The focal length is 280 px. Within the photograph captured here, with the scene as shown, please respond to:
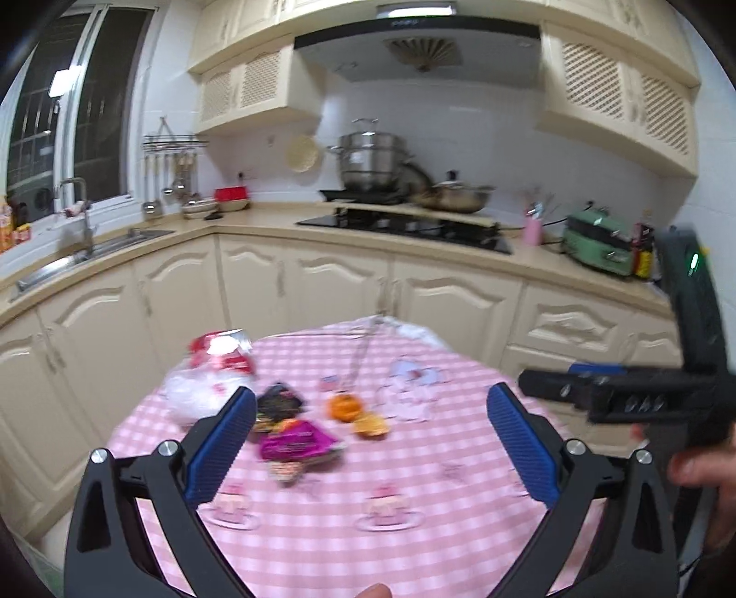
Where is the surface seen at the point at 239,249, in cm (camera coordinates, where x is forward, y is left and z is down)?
(108.0, 54.8, -24.4)

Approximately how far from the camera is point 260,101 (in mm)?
1045

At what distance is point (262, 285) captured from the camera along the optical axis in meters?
1.10

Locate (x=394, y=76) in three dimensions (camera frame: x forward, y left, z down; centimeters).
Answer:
(103.7, -12.0, -112.8)

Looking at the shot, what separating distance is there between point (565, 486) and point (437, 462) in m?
0.24

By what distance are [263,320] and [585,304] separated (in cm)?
121.3

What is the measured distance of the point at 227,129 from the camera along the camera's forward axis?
1294 millimetres

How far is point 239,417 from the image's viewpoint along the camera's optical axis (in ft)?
0.31

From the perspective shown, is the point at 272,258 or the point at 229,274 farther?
the point at 229,274

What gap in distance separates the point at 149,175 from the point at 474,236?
170.3cm

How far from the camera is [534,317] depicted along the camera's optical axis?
29.23 inches

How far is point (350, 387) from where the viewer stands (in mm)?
366

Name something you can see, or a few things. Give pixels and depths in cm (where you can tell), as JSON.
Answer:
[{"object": "black wrapper", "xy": [275, 405], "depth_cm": 30.4}, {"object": "red foil bag", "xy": [221, 352], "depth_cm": 34.7}, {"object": "magenta wrapper", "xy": [296, 441], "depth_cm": 24.0}, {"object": "pink checked cloth", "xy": [414, 479], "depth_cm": 24.0}, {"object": "clear plastic bag", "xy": [196, 391]}, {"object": "sink", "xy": [83, 248]}]

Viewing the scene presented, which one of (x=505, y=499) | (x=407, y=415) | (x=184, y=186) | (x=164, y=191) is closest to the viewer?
(x=505, y=499)

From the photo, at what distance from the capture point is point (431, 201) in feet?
2.96

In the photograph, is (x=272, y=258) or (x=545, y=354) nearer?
(x=545, y=354)

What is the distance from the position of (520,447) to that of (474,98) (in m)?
1.42

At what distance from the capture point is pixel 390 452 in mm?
272
